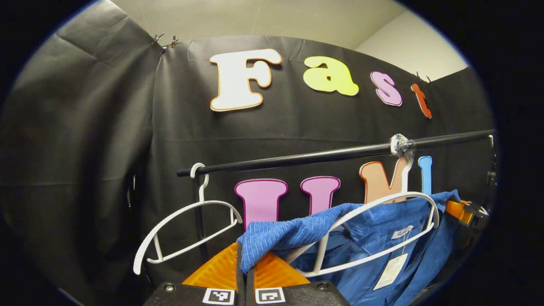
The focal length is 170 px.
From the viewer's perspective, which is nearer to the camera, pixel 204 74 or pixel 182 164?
pixel 182 164

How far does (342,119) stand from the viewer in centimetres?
53.3

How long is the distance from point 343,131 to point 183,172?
48.3 cm

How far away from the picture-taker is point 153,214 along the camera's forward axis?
1.236 feet

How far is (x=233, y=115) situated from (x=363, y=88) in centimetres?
53.4

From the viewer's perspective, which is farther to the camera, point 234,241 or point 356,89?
point 356,89

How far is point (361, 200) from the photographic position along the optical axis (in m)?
0.486

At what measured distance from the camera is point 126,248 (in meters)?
0.267

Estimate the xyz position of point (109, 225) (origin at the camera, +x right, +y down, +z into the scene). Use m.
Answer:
(-0.391, 0.198, 0.232)

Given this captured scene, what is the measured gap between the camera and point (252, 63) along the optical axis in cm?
54.8

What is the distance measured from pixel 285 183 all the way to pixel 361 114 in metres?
0.397

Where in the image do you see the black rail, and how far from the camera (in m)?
[319,157], 0.228 m

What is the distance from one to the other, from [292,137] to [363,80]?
469mm

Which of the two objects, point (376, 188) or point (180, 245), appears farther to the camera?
point (376, 188)

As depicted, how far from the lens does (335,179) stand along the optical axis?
479 mm

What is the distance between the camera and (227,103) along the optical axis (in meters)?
0.495

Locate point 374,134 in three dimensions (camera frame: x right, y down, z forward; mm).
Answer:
(377, -82, 541)

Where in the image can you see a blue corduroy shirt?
(378, 241)

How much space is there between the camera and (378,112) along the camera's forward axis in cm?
56.6
